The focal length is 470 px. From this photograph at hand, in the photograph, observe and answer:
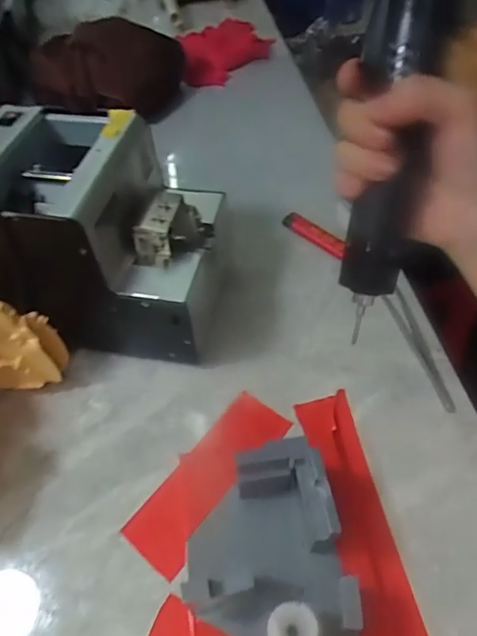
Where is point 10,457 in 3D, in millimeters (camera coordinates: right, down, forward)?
(-166, 102, 340)

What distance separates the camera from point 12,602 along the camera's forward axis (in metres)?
0.28

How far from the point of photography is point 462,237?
0.27 meters

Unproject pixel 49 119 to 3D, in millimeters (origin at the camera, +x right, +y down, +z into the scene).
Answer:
(-149, -156, 369)

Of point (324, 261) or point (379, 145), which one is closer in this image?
point (379, 145)

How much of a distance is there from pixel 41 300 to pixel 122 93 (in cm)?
35.6

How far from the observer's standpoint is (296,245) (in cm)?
45.9

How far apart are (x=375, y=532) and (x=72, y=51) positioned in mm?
622

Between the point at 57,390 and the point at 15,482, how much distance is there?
7.5 centimetres

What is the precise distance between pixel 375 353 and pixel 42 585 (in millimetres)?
286

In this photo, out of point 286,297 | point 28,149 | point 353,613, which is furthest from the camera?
point 286,297

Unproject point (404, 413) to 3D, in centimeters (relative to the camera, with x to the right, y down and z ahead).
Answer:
(12.5, 7.2, 34.9)

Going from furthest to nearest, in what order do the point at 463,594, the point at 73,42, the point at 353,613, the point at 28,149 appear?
the point at 73,42, the point at 28,149, the point at 463,594, the point at 353,613

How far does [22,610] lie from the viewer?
282 mm

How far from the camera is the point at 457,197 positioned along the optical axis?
25.2 cm

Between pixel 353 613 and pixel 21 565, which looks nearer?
pixel 353 613

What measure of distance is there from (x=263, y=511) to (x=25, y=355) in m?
0.20

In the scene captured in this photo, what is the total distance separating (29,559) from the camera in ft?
0.98

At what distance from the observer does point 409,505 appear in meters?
0.30

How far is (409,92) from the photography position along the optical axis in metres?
0.23

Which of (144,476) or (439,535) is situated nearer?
(439,535)

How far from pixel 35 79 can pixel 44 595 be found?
58.1cm

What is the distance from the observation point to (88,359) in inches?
15.43
